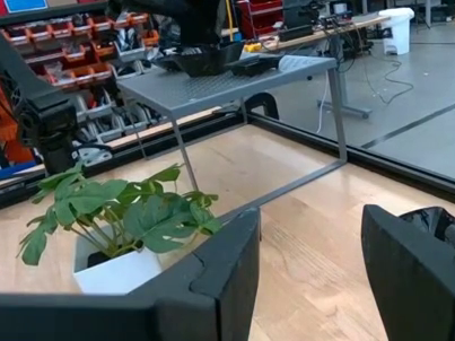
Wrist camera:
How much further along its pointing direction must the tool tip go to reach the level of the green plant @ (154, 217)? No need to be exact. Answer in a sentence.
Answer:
To be level with the green plant @ (154, 217), the gripper must still advance 17cm.
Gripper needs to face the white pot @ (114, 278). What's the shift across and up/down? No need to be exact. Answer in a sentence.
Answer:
The in-plane displacement between the gripper axis and the white pot @ (114, 278) amounts to 15cm left and 16cm down.
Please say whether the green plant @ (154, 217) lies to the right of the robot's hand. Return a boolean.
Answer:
false
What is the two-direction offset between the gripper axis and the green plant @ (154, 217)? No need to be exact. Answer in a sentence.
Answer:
To line the gripper up with the green plant @ (154, 217) in its own frame, it should move 11cm left and 10cm down.
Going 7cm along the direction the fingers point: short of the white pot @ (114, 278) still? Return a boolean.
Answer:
true
